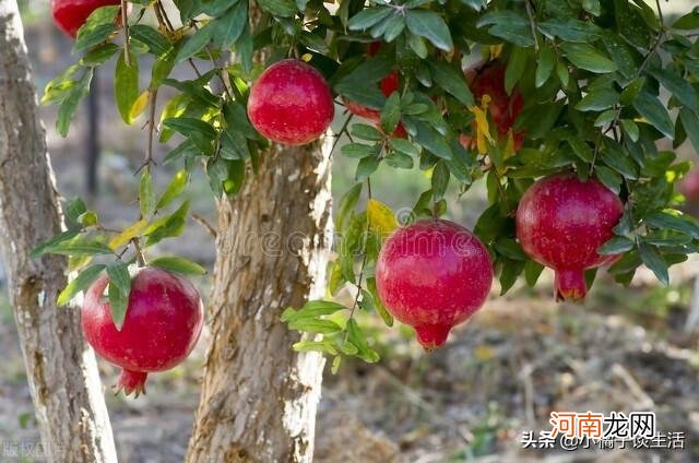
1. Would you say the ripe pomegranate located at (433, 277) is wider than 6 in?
No.
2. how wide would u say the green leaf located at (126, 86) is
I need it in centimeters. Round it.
2 cm.
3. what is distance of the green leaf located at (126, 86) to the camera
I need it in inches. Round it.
50 in.
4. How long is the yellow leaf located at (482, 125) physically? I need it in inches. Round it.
2 in.
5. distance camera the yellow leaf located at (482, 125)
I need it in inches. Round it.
47 in.
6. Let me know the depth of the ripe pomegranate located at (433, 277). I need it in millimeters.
1099 mm.
